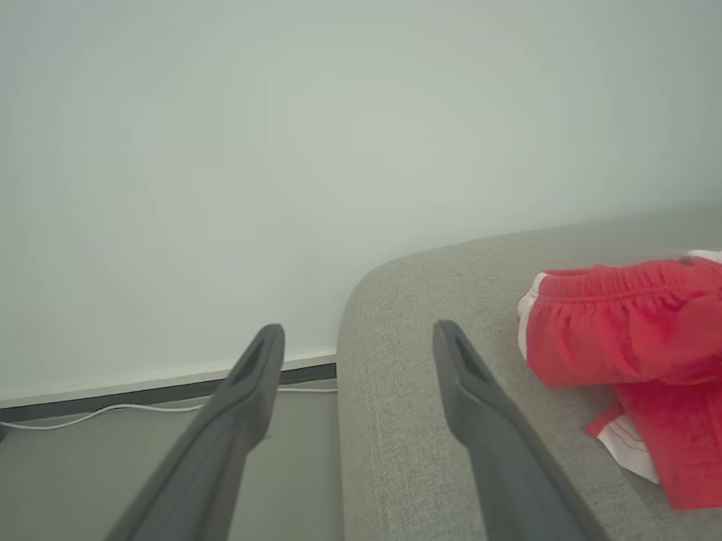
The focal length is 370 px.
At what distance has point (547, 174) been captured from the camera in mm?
561

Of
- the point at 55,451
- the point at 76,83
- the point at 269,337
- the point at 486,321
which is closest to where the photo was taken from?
the point at 269,337

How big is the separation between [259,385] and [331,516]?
554mm

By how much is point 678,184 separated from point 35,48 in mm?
895

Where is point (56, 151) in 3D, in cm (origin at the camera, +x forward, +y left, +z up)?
(48.8, 40.5, 15.9)

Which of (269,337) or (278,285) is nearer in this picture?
(269,337)

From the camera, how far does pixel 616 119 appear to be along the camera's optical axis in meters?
0.521

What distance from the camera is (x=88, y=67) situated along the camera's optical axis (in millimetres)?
442

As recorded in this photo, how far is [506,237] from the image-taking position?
0.460 metres

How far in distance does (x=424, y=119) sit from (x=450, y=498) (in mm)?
451

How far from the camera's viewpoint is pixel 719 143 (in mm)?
551

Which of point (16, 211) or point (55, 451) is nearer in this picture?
point (16, 211)

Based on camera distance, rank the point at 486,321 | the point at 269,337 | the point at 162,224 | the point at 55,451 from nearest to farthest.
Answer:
1. the point at 269,337
2. the point at 486,321
3. the point at 162,224
4. the point at 55,451

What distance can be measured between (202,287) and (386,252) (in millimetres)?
315

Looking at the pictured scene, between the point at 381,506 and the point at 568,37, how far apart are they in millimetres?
548

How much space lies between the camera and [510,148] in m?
0.535

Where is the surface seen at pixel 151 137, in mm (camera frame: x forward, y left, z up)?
(490, 274, 174)

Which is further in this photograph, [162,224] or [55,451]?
[55,451]

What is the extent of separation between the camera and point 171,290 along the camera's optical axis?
618 millimetres

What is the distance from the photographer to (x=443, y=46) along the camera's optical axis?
463 millimetres

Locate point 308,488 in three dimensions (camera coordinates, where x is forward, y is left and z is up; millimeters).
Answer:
(565, 84, -348)

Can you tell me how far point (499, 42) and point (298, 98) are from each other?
0.252 metres

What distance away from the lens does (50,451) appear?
2.201 feet
